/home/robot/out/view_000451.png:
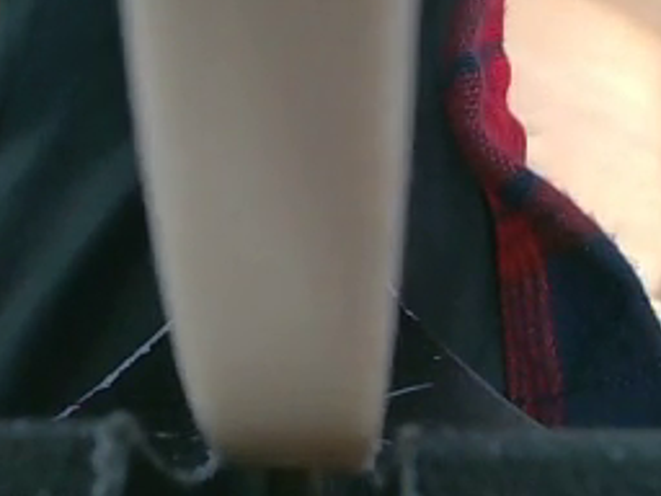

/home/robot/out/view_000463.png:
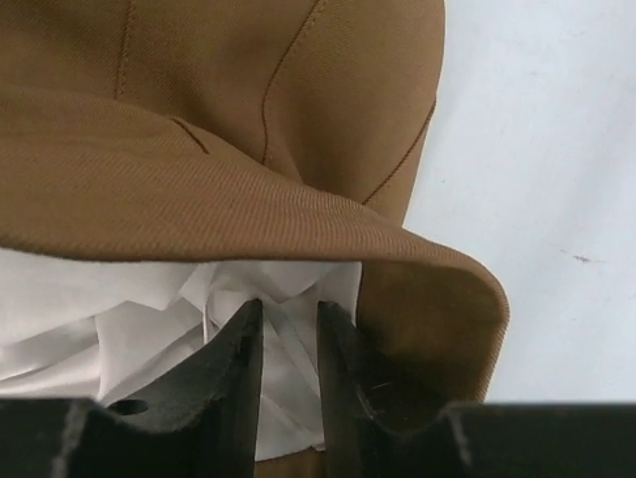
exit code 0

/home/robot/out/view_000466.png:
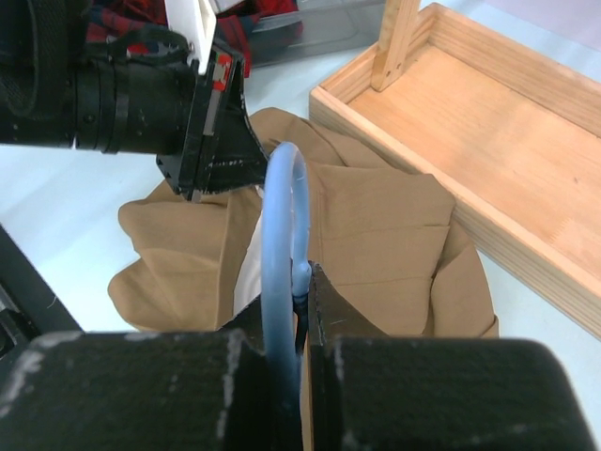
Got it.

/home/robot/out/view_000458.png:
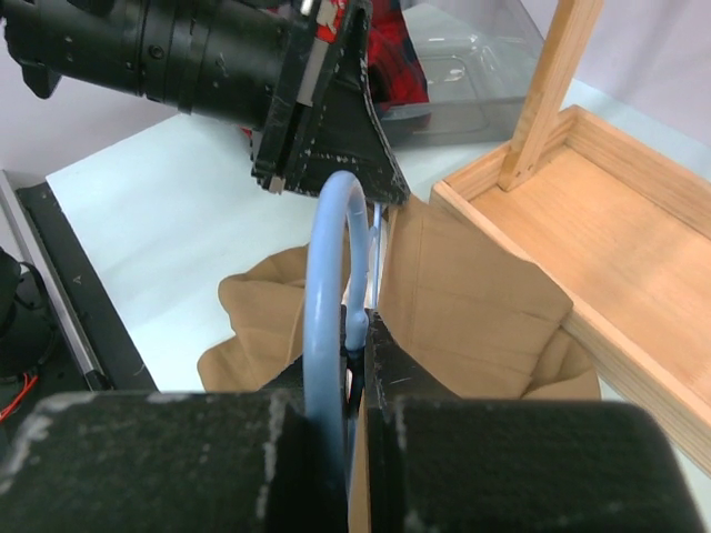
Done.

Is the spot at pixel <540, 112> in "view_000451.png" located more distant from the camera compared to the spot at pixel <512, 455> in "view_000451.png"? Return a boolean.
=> True
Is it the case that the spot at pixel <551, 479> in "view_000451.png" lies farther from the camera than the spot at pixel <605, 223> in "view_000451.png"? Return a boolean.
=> False
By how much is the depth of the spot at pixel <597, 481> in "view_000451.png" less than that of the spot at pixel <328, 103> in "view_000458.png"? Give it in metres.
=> 0.190 meters
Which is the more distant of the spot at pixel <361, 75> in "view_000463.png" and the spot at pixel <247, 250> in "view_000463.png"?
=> The spot at pixel <361, 75> in "view_000463.png"
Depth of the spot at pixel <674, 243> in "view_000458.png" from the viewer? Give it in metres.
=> 0.469 meters
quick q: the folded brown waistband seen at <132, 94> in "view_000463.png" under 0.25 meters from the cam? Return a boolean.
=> True
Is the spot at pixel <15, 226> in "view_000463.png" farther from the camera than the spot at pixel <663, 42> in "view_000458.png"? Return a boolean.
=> False
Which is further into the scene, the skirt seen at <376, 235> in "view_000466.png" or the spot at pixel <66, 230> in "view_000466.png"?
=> The spot at pixel <66, 230> in "view_000466.png"
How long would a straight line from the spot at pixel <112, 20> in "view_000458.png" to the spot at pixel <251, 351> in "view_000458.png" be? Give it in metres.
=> 0.270 meters
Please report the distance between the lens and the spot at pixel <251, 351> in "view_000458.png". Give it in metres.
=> 0.382 meters
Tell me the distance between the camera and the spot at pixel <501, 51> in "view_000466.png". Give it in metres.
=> 0.448 meters
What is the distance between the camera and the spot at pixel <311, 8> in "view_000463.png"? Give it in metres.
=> 0.135 meters
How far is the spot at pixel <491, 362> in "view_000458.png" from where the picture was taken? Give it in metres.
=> 0.349 meters
